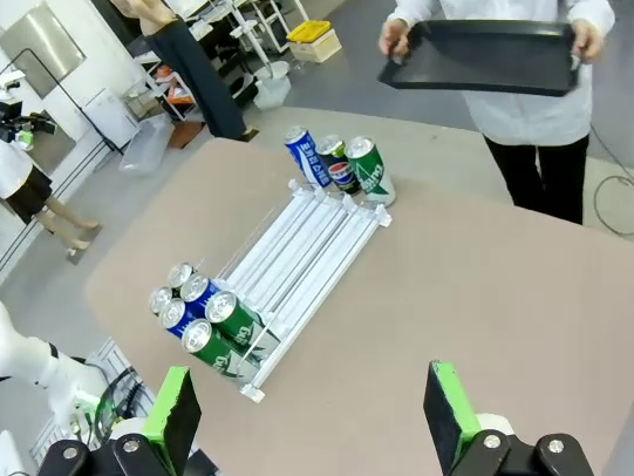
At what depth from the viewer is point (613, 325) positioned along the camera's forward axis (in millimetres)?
459

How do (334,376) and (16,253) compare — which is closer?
(334,376)

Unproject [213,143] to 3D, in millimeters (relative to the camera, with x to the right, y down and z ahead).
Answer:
(-300, -274, 1198)

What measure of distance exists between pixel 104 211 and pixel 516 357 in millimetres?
3551

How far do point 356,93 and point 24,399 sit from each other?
317.0 cm

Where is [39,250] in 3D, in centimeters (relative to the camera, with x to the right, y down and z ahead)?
(-275.7, 11.9, 361.6)

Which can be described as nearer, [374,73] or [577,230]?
[577,230]

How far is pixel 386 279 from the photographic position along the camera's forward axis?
66.4cm

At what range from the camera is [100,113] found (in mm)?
3593

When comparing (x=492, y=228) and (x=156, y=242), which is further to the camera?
(x=156, y=242)

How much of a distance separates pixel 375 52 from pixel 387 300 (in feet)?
9.108

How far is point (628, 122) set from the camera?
165.4 cm

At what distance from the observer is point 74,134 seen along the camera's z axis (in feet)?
12.493

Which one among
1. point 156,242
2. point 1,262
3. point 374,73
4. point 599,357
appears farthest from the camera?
point 1,262

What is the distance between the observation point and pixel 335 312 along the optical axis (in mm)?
667

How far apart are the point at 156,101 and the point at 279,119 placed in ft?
4.969

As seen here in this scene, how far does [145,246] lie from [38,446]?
714mm

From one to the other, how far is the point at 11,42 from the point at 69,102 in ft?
3.019

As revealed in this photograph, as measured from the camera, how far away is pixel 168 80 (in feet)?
10.570

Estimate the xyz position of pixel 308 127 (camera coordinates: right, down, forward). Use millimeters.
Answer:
(-53, -714, 2690)

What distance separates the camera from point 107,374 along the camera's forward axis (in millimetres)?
1002

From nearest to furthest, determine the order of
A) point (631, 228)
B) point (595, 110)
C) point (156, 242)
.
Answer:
point (156, 242)
point (631, 228)
point (595, 110)

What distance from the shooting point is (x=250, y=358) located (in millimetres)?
629
